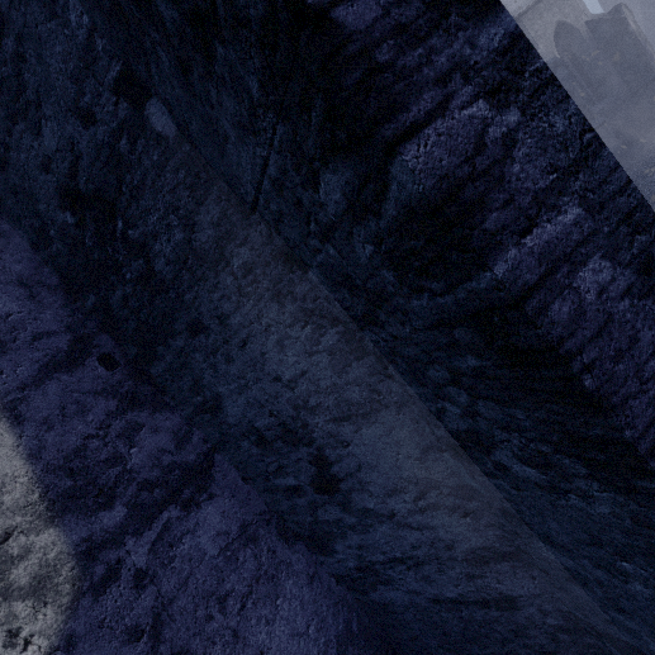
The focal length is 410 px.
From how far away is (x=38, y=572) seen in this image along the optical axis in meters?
2.42

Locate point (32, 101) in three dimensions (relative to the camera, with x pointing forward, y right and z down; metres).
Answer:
(2.87, -2.01, -1.52)

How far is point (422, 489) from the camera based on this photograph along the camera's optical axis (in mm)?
2885

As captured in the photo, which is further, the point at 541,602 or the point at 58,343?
the point at 58,343

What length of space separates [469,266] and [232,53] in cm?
111

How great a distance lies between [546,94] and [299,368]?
205cm

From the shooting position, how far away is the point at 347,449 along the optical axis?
3.02m

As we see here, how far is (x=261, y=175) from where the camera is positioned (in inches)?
79.8

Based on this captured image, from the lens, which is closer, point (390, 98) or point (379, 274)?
point (390, 98)

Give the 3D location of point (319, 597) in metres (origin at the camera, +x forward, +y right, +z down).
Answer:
(3.59, -0.07, 2.51)

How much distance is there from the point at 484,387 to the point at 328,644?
311 cm

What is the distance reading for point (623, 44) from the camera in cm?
1712

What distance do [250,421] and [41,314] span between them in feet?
6.26

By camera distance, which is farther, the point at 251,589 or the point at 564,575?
the point at 251,589

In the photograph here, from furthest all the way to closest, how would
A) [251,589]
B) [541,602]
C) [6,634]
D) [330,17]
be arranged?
[251,589], [541,602], [6,634], [330,17]

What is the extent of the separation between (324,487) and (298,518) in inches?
24.0

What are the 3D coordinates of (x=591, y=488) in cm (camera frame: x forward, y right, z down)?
(162, 108, 66)

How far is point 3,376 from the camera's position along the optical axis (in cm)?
289

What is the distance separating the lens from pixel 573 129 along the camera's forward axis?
1371 mm

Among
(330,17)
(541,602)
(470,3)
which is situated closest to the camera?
(330,17)

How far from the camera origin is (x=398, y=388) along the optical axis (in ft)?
8.29

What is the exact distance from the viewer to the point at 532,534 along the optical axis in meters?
2.34

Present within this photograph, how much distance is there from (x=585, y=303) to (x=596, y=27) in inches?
884
